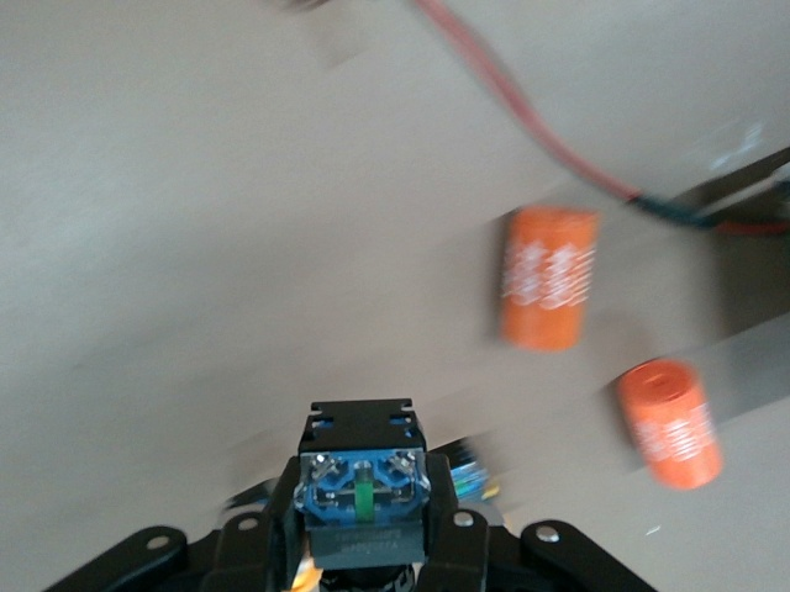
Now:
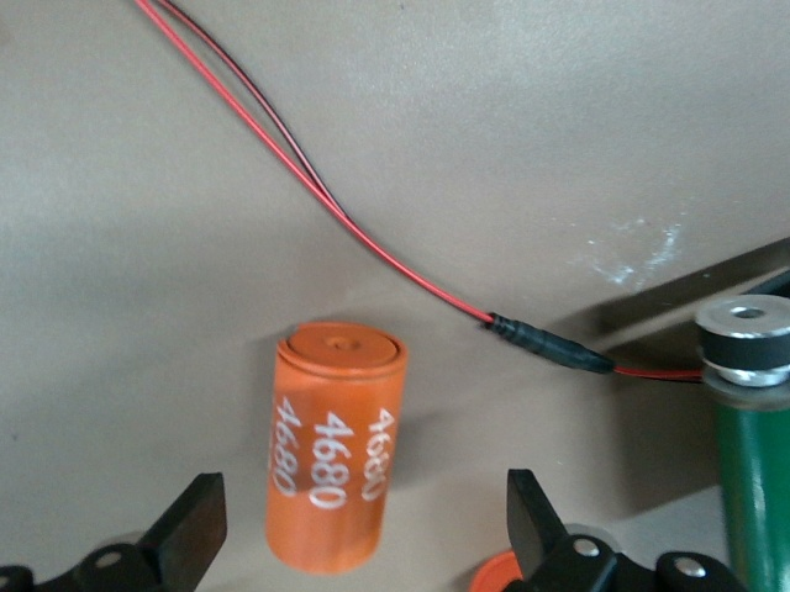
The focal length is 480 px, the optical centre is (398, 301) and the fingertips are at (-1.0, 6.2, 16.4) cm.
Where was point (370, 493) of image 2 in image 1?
[572, 302]
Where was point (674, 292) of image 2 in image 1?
[758, 170]
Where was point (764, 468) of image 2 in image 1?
out of view
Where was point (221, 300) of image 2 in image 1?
[472, 196]
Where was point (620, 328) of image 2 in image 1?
[720, 198]
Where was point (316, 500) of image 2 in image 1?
[542, 304]
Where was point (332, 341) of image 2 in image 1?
[547, 212]
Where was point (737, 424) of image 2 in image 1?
out of view
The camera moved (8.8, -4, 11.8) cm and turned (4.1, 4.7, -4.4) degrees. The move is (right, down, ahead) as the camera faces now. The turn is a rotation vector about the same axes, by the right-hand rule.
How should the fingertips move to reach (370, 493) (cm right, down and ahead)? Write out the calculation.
Match in image 1: (572, 302)
Lens distortion: small
Corrected for the turn = (572, 302) rotated by (-4.1, -4.7, 4.4) degrees = (527, 348)
Parallax in x = 527 - 370 = 157 px
Pixels from centre = 527 - 398 = 129 px
Depth = (focal length · move right - pixels from centre · move ahead) / parallax = (480 · 8.8 - 129 · 11.8) / 157 = (4224 - 1522.2) / 157 = 2701.8 / 157 = 17.2 cm
Right of the camera = (x - centre x) · depth / focal length = (370 - 398) · 17.2 / 480 = -1.0 cm
Down from the camera = (y - centre y) · depth / focal length = (493 - 301) · 17.2 / 480 = 6.9 cm
Offset = (right, down, depth) - fingertips = (-1.0, 6.9, 17.2) - (-1.0, 6.2, 16.4) = (0.0, 0.7, 0.8) cm
Would the fingertips close on that exact spot? maybe
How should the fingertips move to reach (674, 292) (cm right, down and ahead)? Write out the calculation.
Match in image 1: (758, 170)
Lens distortion: small
Corrected for the turn = (758, 170) rotated by (-4.1, -4.7, 4.4) degrees = (702, 237)
Parallax in y = 237 - 292 = -55 px
Pixels from centre = 237 - 301 = -64 px
Depth = (focal length · move down - pixels from centre · move ahead) / parallax = (480 · (-4) - (-64) · 11.8) / (-55) = (-1920 - (-755.2)) / (-55) = -1164.8 / (-55) = 21.2 cm
Right of the camera = (x - centre x) · depth / focal length = (674 - 398) · 21.2 / 480 = 12.2 cm
Down from the camera = (y - centre y) · depth / focal length = (292 - 301) · 21.2 / 480 = -0.4 cm
Offset = (right, down, depth) - fingertips = (12.2, -0.4, 21.2) - (-1.0, 6.2, 16.4) = (13.2, -6.6, 4.8) cm
Would the fingertips close on that exact spot? no
